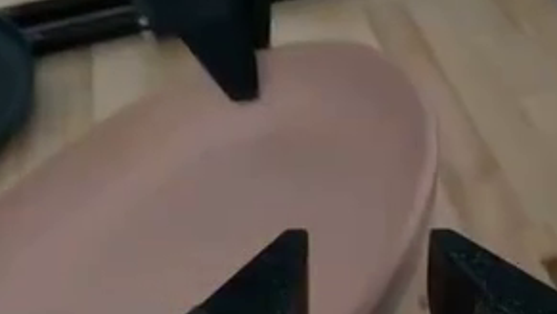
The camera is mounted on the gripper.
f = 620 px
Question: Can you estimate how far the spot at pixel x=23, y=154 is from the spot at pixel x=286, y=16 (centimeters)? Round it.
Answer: Roughly 29 cm

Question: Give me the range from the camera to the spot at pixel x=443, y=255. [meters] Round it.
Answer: Roughly 0.09 m

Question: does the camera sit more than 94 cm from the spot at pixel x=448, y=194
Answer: No

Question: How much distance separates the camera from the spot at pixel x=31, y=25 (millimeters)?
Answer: Roughly 692 mm

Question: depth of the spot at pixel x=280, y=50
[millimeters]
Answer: Roughly 254 mm

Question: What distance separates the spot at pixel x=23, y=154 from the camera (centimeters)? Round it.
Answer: Roughly 57 cm

